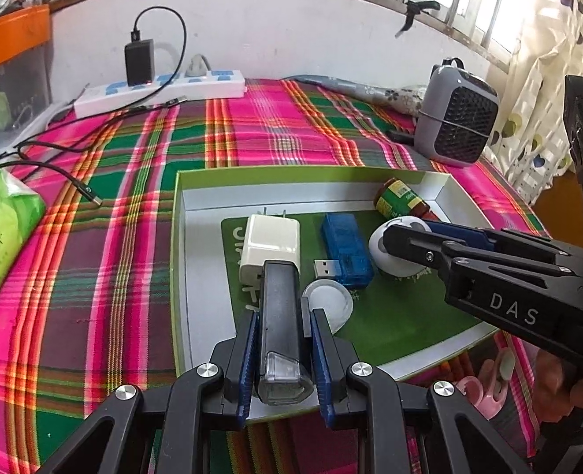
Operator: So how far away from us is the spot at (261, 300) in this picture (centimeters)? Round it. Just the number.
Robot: 11
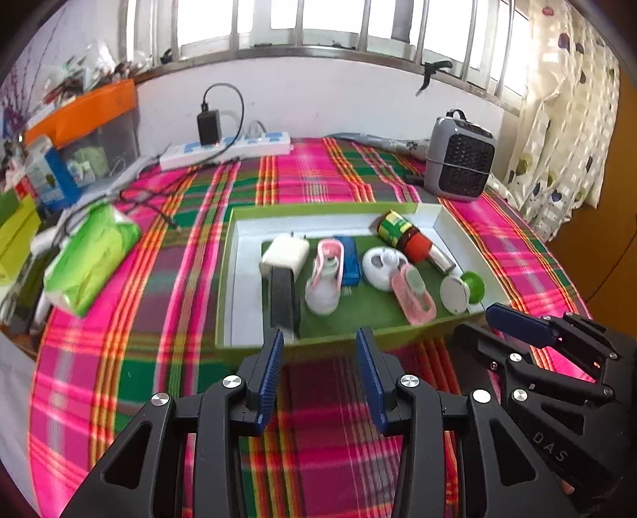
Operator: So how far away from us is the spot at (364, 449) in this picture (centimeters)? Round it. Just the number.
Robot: 13
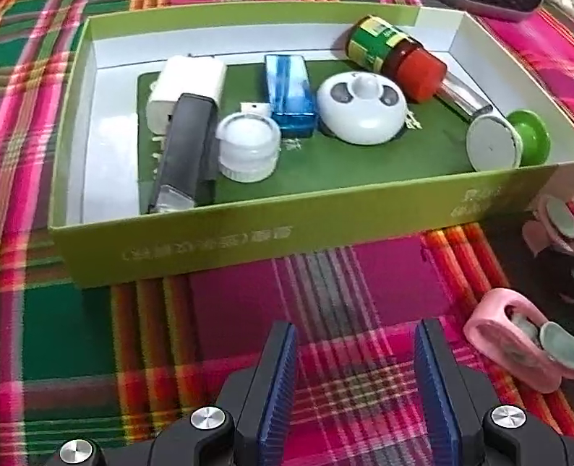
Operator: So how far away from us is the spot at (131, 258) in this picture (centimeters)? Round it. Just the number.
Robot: 14
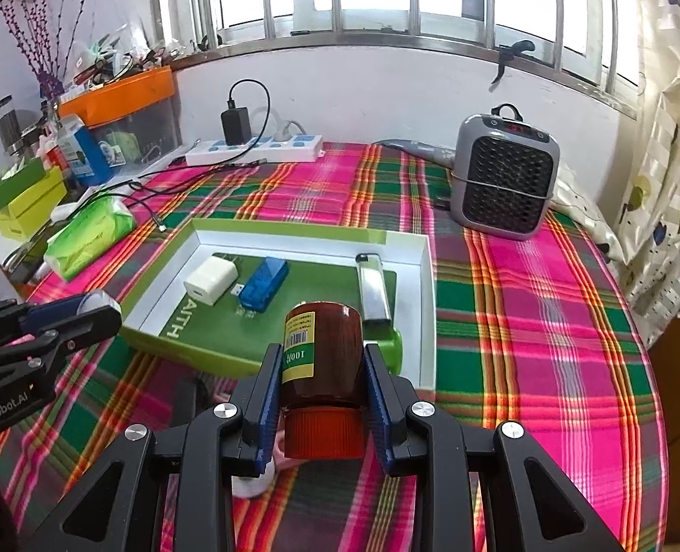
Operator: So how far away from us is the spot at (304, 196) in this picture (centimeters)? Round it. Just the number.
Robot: 38
